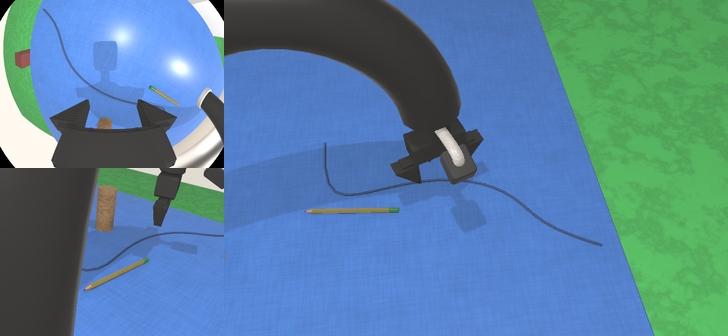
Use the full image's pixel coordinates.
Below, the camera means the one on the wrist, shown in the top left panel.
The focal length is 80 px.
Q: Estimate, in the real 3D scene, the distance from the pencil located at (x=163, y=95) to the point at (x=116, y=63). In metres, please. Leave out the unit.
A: 0.122
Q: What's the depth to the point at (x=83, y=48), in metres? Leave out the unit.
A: 0.120
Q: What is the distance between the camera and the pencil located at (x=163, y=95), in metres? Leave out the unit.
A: 0.149
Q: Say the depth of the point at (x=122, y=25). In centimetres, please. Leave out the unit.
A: 10.2
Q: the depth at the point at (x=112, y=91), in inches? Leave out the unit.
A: 6.1
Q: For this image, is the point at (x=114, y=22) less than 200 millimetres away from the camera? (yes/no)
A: yes
